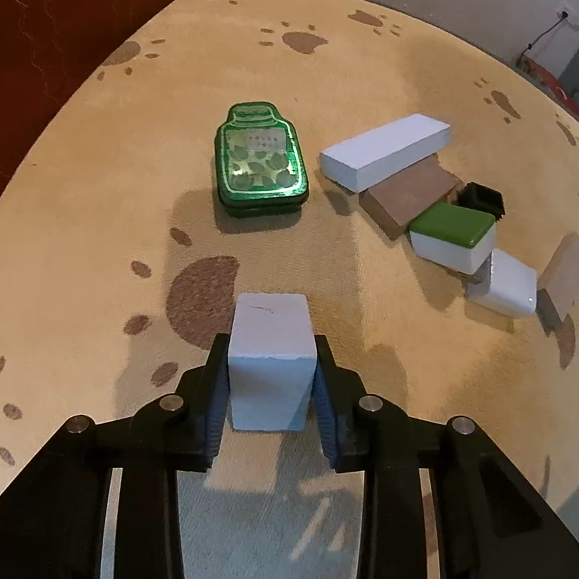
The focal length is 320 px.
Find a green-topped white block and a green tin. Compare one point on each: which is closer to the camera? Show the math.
Green-topped white block: pixel (456, 236), depth ~ 12.6 cm
Green tin: pixel (257, 154), depth ~ 14.6 cm
Depths: 12.6 < 14.6
Answer: green-topped white block
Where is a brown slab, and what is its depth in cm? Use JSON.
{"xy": [394, 202], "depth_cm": 15.0}
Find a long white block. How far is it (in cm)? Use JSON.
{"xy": [368, 158], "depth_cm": 14.6}
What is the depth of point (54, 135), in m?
0.168
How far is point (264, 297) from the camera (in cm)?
13.0
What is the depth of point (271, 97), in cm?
18.9
